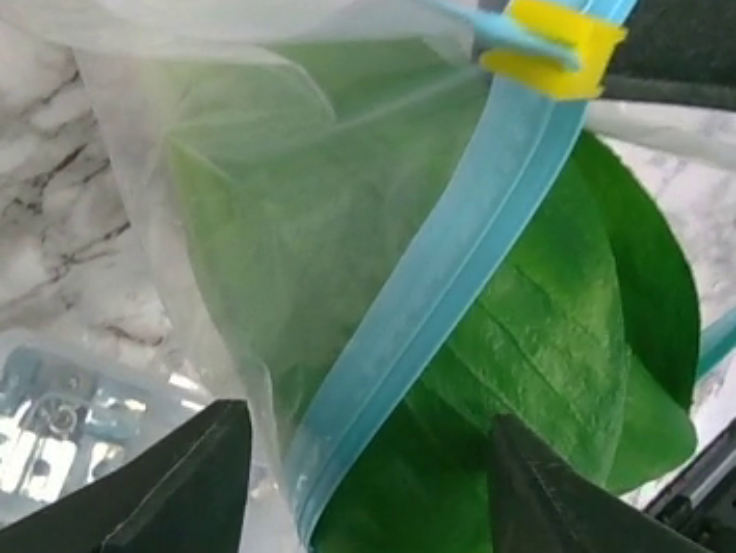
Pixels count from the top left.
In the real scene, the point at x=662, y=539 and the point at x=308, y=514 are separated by 7.8 cm, point to point.
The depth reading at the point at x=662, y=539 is 8.5 cm.
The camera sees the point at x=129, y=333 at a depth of 27.9 cm.
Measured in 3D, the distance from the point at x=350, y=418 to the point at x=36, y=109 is 17.4 cm.
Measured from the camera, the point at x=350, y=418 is 13.5 cm away.
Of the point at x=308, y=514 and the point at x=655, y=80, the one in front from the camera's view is the point at x=655, y=80.
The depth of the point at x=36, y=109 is 25.7 cm.
